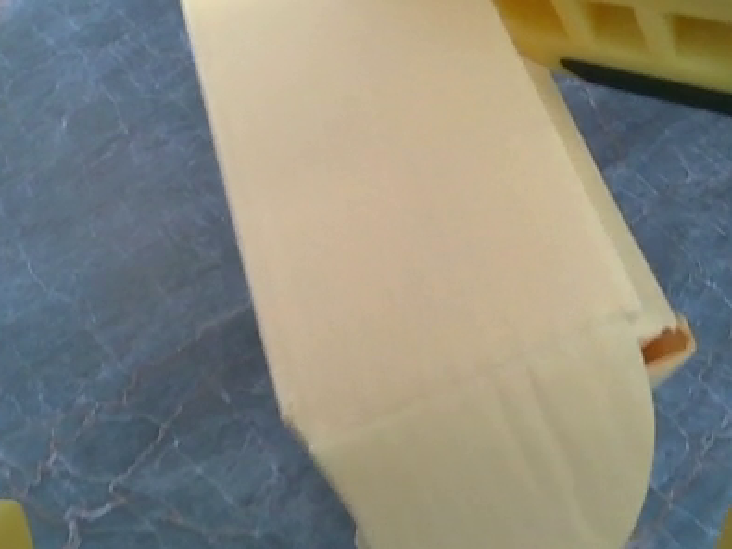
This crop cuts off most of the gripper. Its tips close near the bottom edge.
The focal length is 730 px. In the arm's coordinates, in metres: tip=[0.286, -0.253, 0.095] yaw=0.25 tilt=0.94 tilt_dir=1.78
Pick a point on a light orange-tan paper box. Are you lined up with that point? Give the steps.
Light orange-tan paper box: at (466, 314)
Going straight down, the gripper lands at: (372, 538)
Error right in the picture ≈ 0.009 m
Error up in the picture ≈ 0.019 m
Picture right, in the arm's axes = (cos(yaw), sin(yaw)) = (cos(0.25), sin(0.25)) = (0.969, 0.247)
Picture up, in the arm's axes = (-sin(yaw), cos(yaw)) = (-0.247, 0.969)
Move = error right × picture right + error up × picture up = 0.009 × (0.969, 0.247) + 0.019 × (-0.247, 0.969) = (0.004, 0.021) m
Target = tip + move = (0.286, -0.253) + (0.004, 0.021) = (0.290, -0.232) m
Length of the move = √(0.004² + 0.021²) = 0.021 m
Lined up (within 0.02 m)? 0.021 ≥ 0.02, so no
